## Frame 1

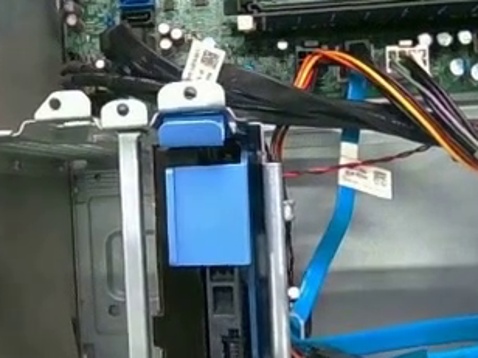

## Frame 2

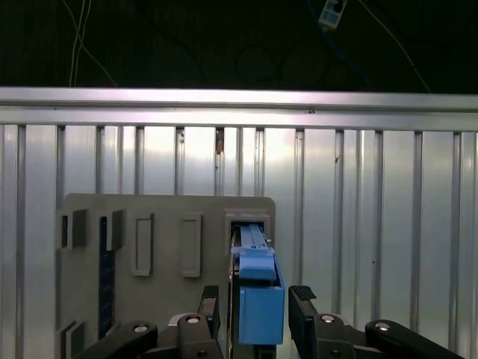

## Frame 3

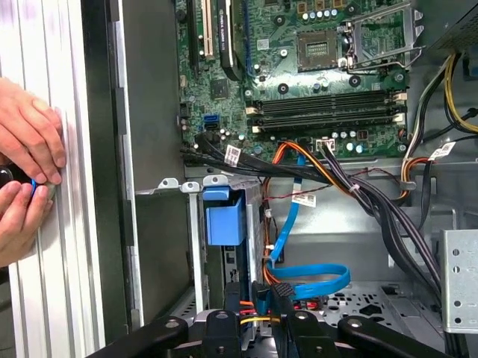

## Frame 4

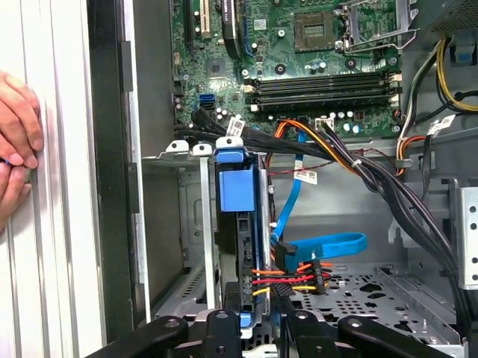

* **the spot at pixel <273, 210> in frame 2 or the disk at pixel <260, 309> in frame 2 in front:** the disk at pixel <260, 309> in frame 2
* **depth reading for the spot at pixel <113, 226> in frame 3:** 20 cm
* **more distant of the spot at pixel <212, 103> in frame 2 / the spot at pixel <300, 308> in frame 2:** the spot at pixel <212, 103> in frame 2
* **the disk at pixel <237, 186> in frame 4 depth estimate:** 19 cm
